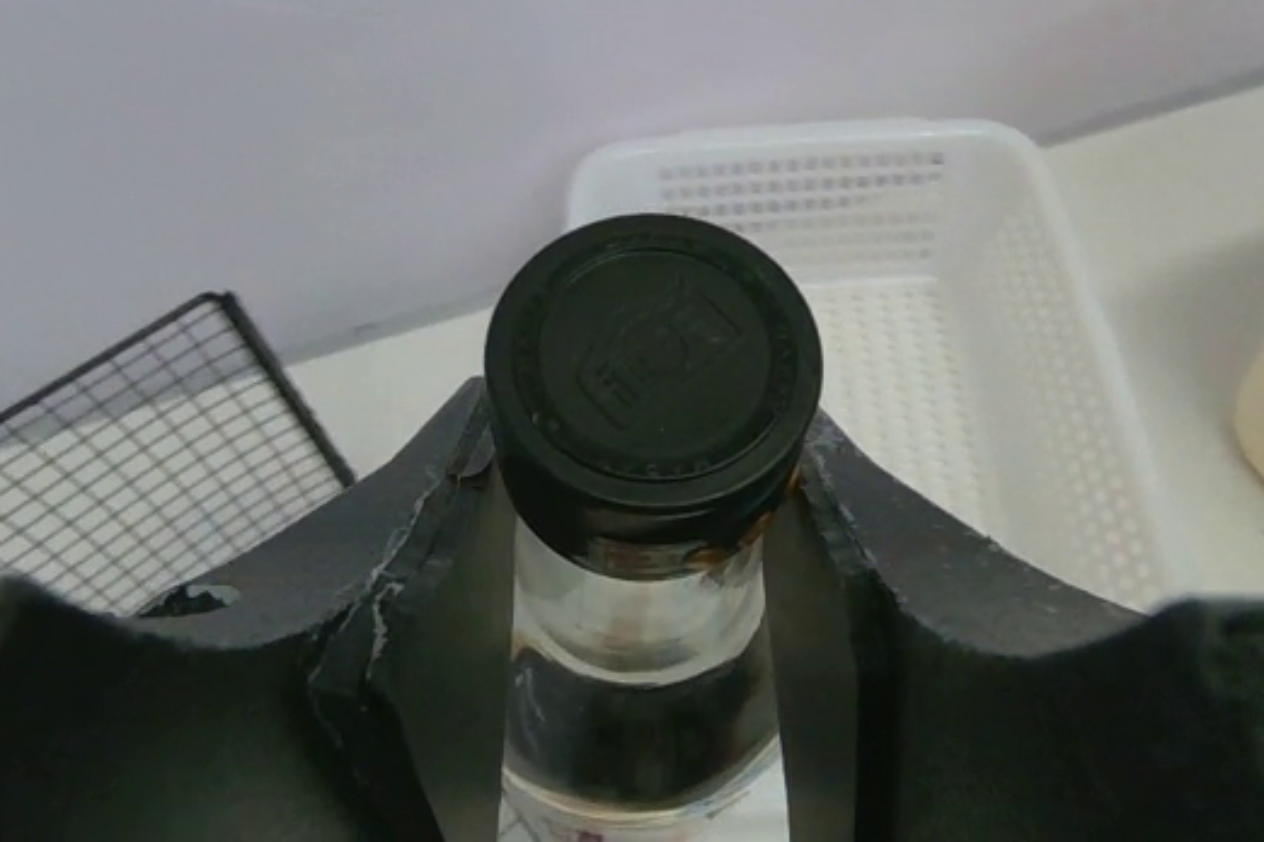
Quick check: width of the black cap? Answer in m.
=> Roughly 0.032 metres.
